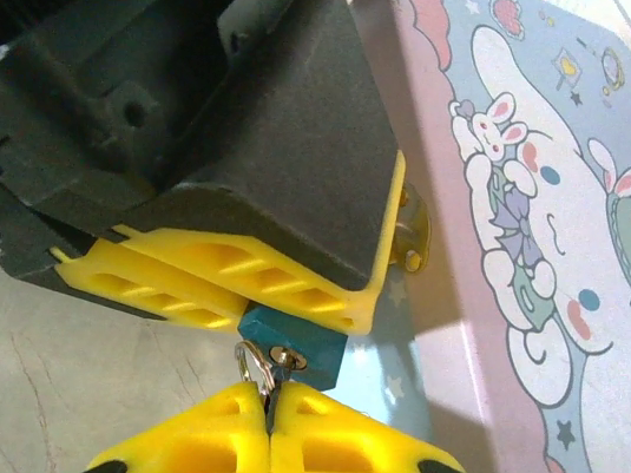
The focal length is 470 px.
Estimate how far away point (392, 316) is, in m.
0.11
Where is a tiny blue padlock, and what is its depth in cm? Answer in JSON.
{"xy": [264, 326], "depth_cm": 8.9}
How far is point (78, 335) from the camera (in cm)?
12.7
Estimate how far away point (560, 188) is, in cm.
12.2
